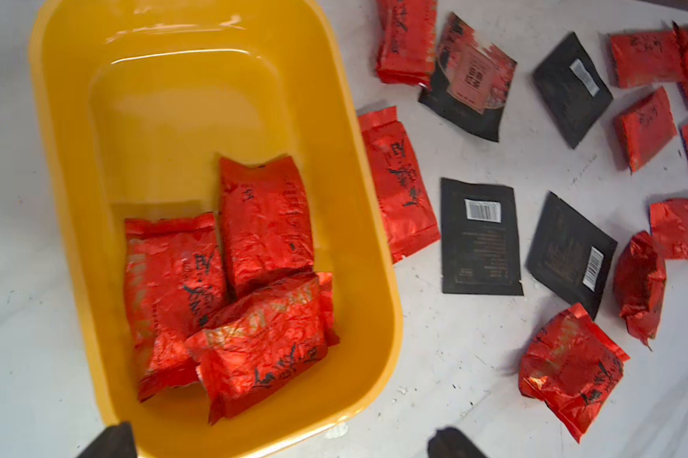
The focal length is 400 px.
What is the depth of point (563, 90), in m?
0.39
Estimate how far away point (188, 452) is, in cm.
19.8
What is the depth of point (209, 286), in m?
0.24
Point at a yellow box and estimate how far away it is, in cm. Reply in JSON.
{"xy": [187, 67], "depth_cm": 27.2}
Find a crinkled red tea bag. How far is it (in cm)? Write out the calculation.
Position in the image: (571, 368)
Endpoints: (545, 402), (604, 333)
Apparent span = √((604 - 545)² + (402 - 333)²) = 91 px
Physical span ≈ 7.5 cm
Depth = focal length · physical span / apparent span = 400 · 7.5 / 91 = 33.0 cm
